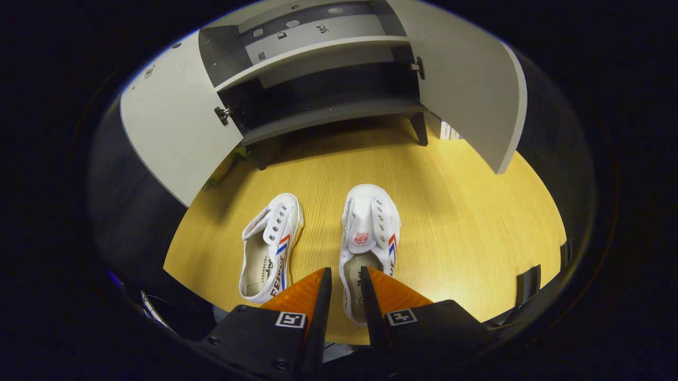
Q1. Where along the depth axis is the wooden floor @ (466,211), counting from the camera? Use cm. Return JSON.
A1. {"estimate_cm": 24.1}

Q2. Tell me how far it is between point (345,165) and the wooden floor @ (466,211). Use cm. Return JSON.
A2. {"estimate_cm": 28.9}

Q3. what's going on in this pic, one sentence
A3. A two-jaw gripper with orange parts is held over a pair of white sneakers on a light wood-look surface, in front of a cabinet with its doors open.

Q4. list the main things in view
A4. two white sneakers, open cabinet, gripper jaws, wood-look surface

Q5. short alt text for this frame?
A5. Gripper above a pair of white sneakers

